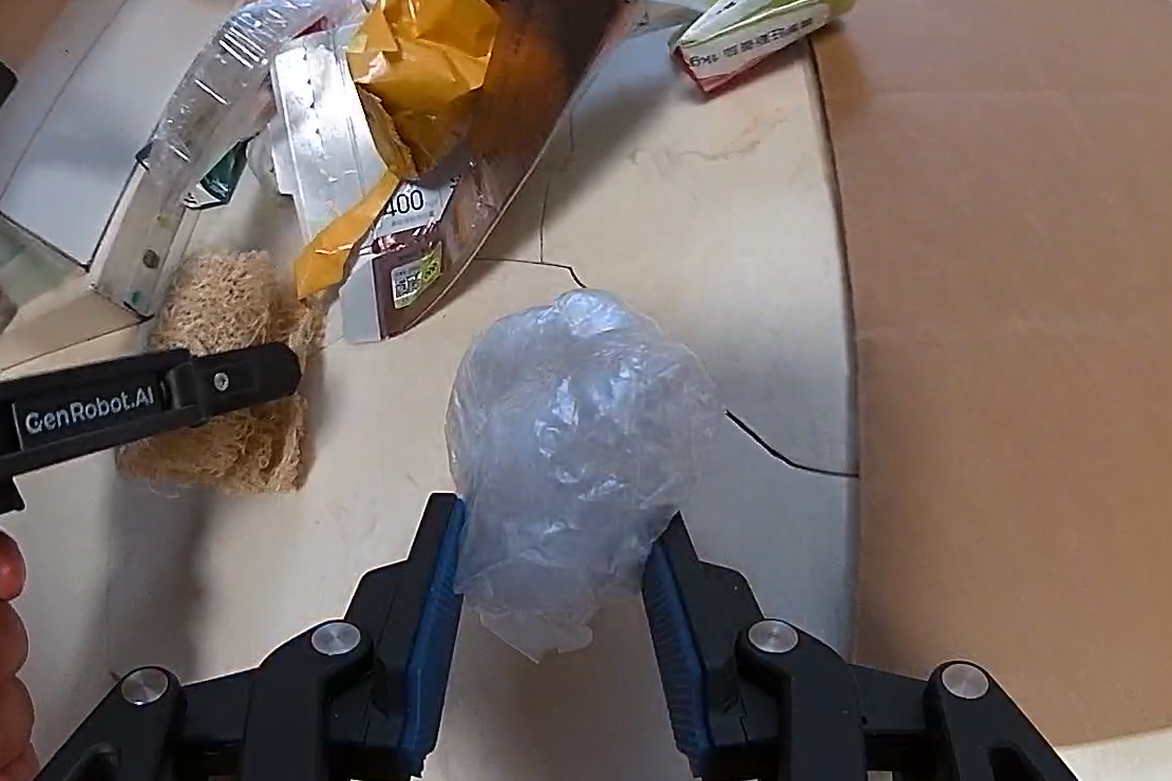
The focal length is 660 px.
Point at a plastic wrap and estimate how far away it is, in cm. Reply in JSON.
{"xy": [582, 422], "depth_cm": 10.5}
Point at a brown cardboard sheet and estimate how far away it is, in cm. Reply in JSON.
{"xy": [981, 136], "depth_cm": 15.4}
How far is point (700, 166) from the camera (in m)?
0.199
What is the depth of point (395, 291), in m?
0.225
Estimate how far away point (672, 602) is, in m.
0.087
